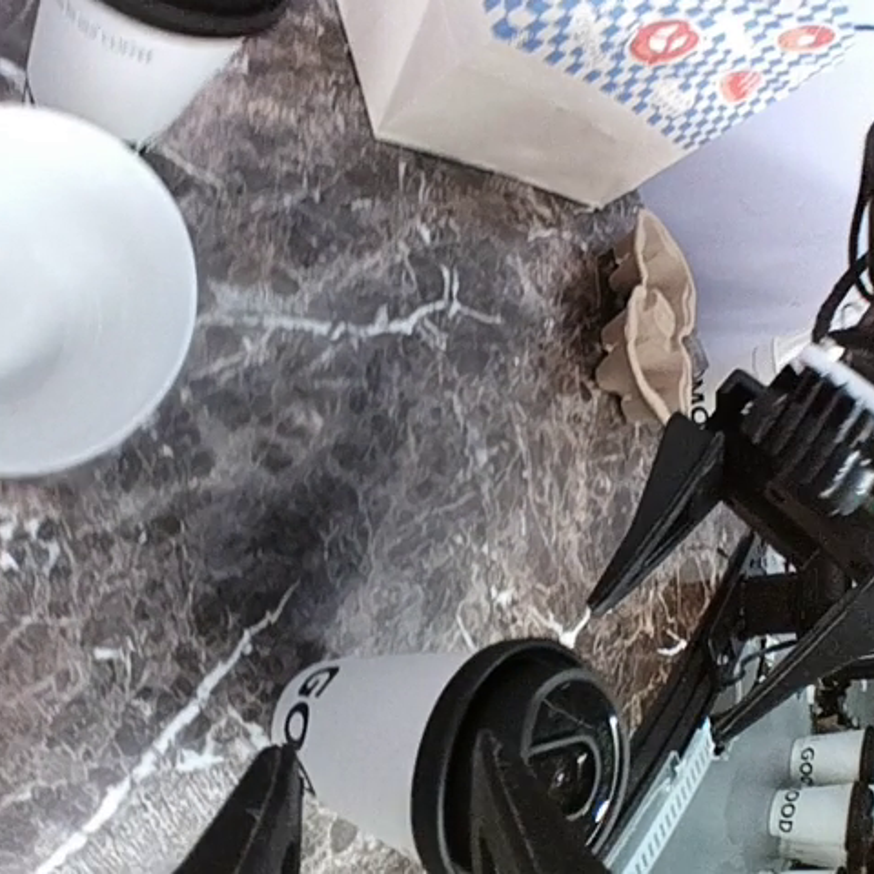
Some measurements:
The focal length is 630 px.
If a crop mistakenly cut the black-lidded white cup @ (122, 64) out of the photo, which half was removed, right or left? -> left
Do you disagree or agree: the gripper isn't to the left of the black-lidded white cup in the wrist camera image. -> agree
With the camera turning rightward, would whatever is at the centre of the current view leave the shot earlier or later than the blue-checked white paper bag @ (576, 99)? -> earlier
